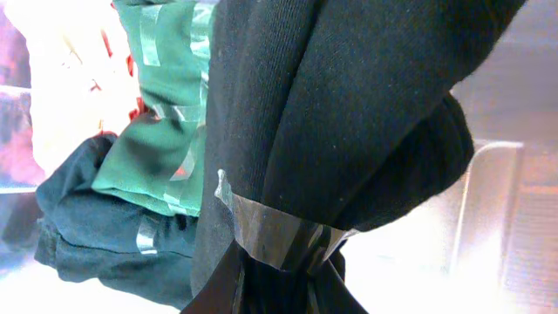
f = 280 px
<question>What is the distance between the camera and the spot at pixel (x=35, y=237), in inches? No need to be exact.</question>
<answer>11in.</answer>
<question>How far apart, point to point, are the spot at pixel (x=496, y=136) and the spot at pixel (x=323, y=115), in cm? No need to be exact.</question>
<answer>18cm.</answer>
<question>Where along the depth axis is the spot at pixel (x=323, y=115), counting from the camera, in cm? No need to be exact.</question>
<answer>8cm.</answer>
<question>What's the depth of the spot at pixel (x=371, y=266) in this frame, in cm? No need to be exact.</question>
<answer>22cm.</answer>
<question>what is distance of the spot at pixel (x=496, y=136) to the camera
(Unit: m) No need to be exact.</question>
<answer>0.19m.</answer>
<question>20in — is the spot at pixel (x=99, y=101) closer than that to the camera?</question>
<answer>Yes.</answer>
